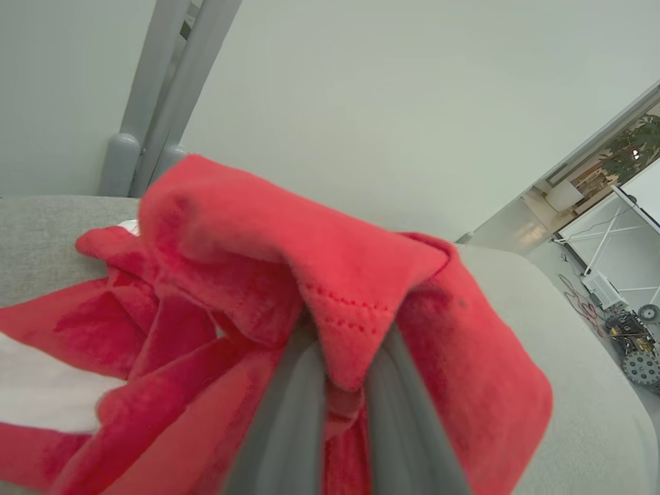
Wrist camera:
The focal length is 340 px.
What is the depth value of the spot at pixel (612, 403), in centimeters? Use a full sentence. From the lens, the spot at pixel (612, 403) is about 53.5 cm away.
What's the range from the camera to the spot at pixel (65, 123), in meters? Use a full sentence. Along the camera's viewing axis, the spot at pixel (65, 123) is 0.420 m out.
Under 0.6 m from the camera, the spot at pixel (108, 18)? Yes.
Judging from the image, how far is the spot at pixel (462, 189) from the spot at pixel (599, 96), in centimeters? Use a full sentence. The real-world distance between the spot at pixel (462, 189) and the spot at pixel (599, 96) is approximately 36.8 cm.
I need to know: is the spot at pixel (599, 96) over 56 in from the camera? No.
